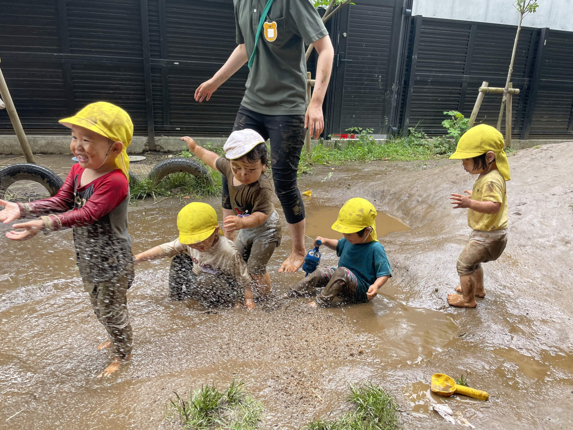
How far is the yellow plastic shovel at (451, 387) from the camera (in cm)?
204.9
